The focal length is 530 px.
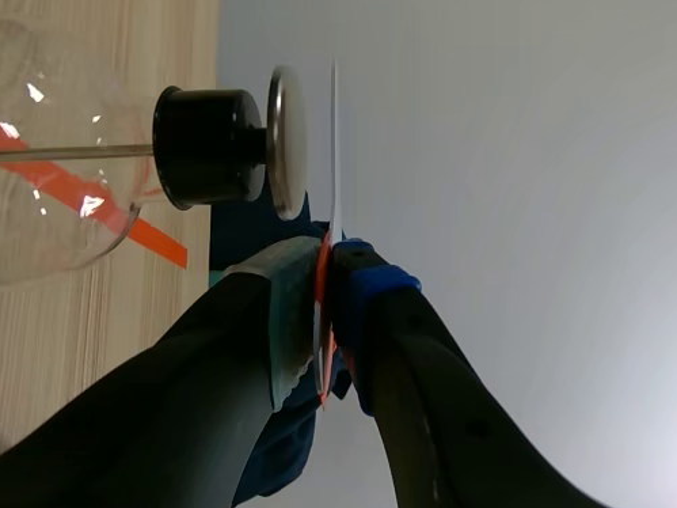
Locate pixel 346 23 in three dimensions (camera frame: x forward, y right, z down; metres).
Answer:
(0.914, 0.015, -0.400)

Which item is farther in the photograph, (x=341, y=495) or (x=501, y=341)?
(x=341, y=495)

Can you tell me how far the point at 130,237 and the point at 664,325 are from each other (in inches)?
48.66

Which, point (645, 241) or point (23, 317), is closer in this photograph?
point (23, 317)

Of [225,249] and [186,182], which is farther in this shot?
[225,249]

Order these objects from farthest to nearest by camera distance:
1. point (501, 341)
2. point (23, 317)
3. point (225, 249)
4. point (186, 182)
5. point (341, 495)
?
point (341, 495)
point (501, 341)
point (225, 249)
point (23, 317)
point (186, 182)

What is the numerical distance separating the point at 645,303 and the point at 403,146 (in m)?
0.683

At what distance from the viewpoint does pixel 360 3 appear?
0.897 metres

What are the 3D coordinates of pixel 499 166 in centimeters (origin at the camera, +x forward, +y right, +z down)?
(102.5, 31.8, -17.3)

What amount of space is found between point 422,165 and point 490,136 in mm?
140

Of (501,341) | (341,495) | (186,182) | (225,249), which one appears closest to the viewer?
(186,182)

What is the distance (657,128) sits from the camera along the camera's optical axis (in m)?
0.972

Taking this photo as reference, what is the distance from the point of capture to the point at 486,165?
3.368 ft

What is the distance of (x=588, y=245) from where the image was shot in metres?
1.102

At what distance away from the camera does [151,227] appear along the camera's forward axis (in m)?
0.442

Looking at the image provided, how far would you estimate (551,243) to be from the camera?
3.634 feet

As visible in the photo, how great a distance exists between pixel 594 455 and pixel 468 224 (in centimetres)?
87.4

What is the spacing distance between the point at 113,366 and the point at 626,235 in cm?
105.4

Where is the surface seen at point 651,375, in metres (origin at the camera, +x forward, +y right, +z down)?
(1.289, 0.795, 0.309)

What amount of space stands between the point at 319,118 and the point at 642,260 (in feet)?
2.490

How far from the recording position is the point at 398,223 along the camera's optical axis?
3.617ft

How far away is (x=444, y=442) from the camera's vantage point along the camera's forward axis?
0.064m

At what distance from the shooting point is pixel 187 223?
0.521m
